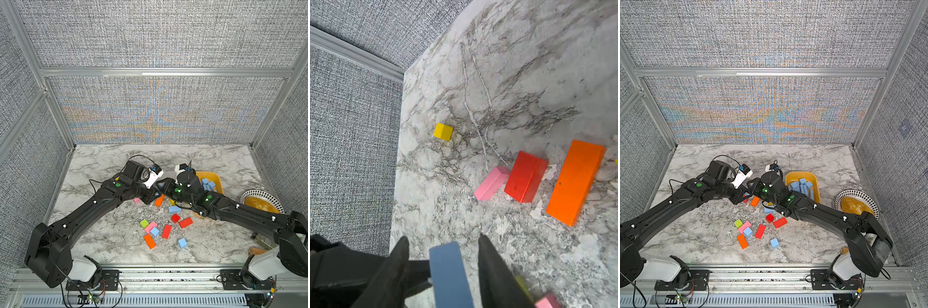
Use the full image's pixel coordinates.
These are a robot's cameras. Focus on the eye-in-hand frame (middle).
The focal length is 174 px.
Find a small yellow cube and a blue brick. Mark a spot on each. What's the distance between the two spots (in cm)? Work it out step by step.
Small yellow cube: at (442, 131), depth ≈ 40.4 cm
Blue brick: at (447, 274), depth ≈ 8.0 cm
Offset across the image ≈ 8.9 cm
Depth offset = 40.4 - 8.0 = 32.4 cm
Total distance = √(offset across the image² + depth offset²) = √(8.9² + 32.4²) = 33.6 cm
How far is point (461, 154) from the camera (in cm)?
38.4
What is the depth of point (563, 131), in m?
0.233
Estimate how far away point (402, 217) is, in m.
0.553
